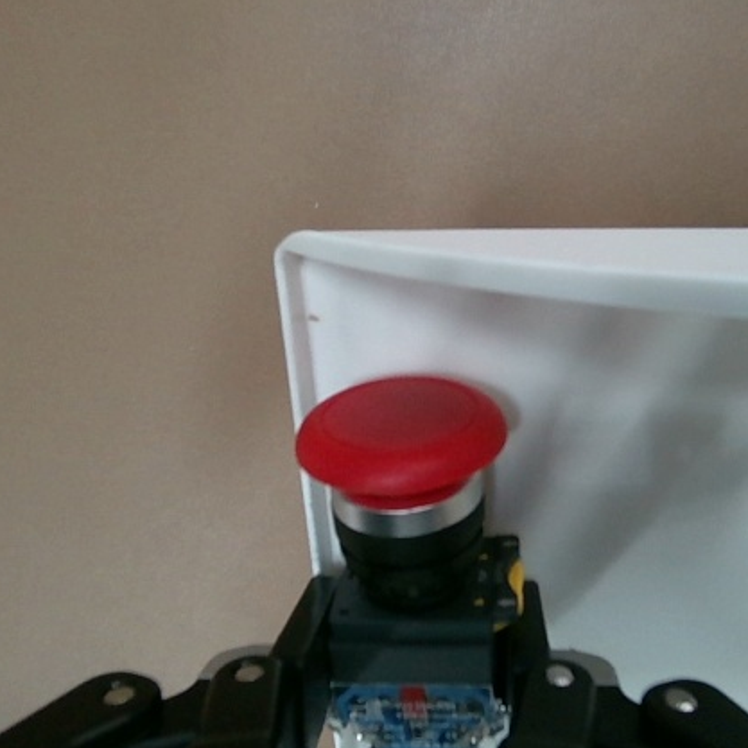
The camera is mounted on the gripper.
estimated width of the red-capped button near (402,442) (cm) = 3.9
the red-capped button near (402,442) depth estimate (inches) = 5.0
